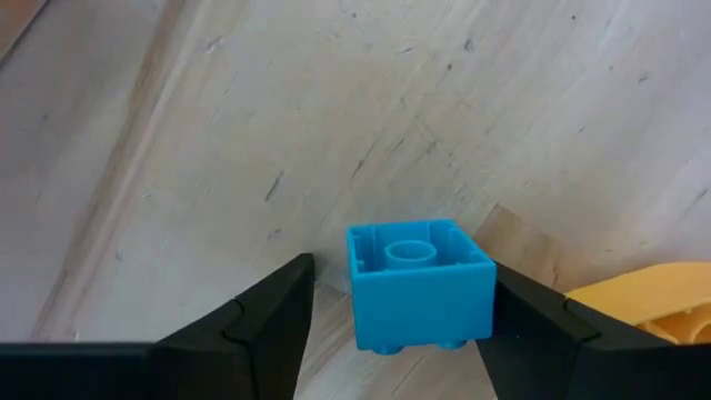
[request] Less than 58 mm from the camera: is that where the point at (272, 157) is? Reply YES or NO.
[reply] NO
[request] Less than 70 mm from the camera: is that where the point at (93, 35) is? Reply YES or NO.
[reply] NO
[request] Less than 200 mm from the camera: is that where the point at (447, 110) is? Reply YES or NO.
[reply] YES
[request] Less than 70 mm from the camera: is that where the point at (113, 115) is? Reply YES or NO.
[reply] NO
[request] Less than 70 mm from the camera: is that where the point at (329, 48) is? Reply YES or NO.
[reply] NO
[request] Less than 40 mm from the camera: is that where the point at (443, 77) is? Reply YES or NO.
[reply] NO
